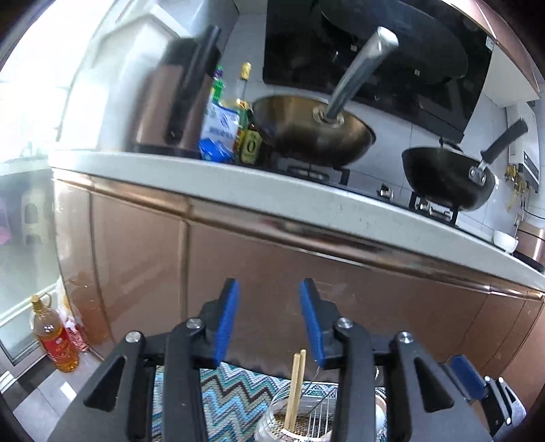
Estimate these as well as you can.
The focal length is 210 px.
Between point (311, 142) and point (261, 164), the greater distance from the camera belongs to point (261, 164).
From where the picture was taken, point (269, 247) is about 264 millimeters away.
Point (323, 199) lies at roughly 232 millimeters from the camera.
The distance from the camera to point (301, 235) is 252 millimeters.
